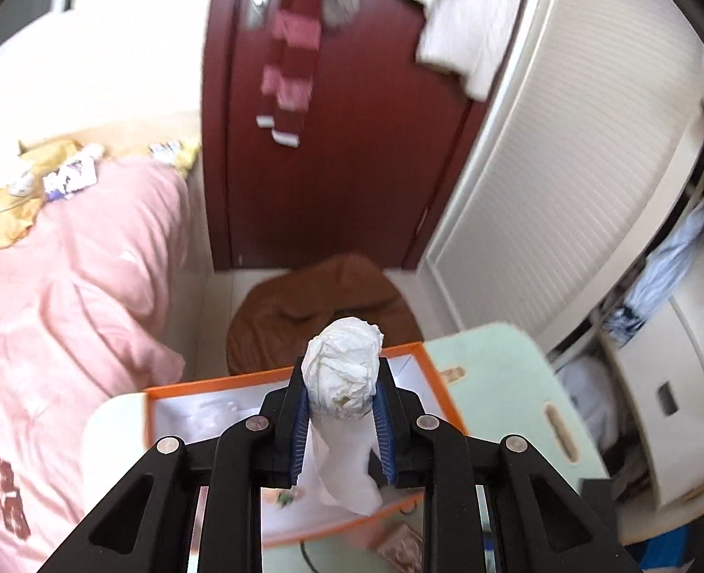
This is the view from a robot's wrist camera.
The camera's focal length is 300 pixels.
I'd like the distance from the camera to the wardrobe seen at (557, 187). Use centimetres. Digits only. 58.5
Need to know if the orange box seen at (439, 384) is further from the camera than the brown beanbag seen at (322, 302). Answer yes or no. No
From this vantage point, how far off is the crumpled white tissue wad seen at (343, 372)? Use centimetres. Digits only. 10.8
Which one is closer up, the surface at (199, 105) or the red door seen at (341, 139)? surface at (199, 105)
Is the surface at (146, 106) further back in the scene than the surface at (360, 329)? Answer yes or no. Yes
